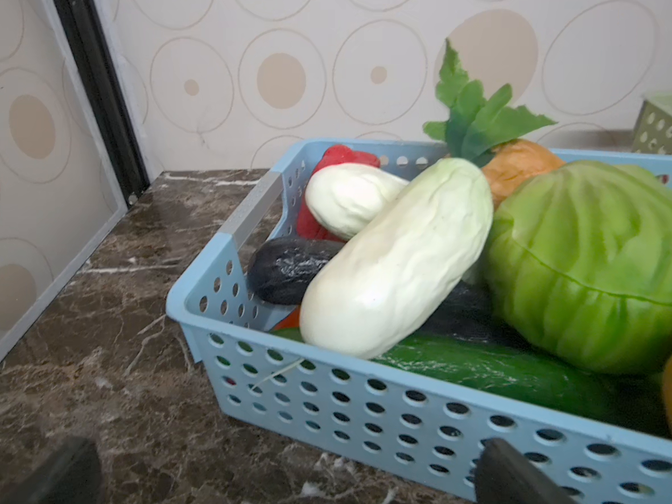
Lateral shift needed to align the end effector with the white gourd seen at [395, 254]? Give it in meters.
0.048 metres to the right

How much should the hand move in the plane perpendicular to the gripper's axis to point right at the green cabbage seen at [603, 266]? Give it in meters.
0.126 metres to the right and 0.013 metres up

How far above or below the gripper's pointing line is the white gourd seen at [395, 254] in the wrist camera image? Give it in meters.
0.011 metres up

